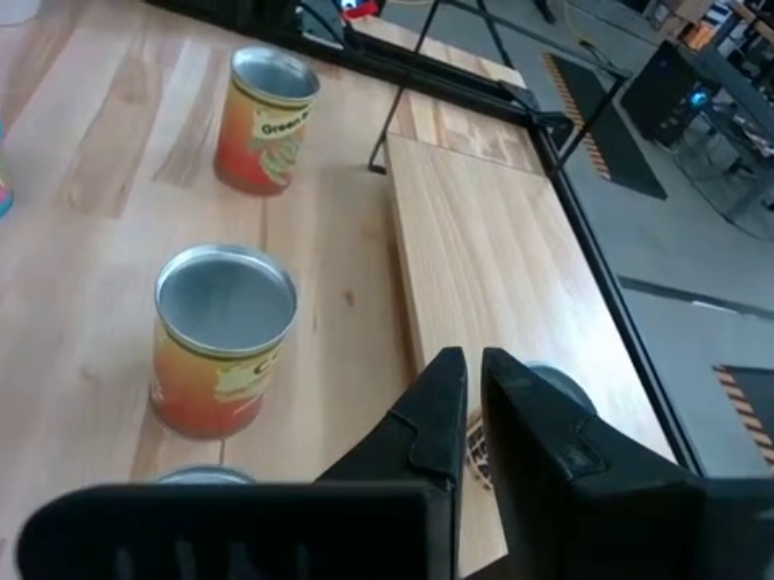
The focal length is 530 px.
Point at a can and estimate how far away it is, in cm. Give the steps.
Location: (223, 292)
Edges: (156, 338), (280, 344)
Size in the image = sqrt((280 - 156)**2 + (344 - 338)**2) = 124 px
True size ~ 5.8 cm
Distance = focal length * true size / size in the image = 530 * 5.8 / 124 = 24.8 cm
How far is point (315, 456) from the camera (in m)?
0.33
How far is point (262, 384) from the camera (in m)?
0.29
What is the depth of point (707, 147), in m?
3.74
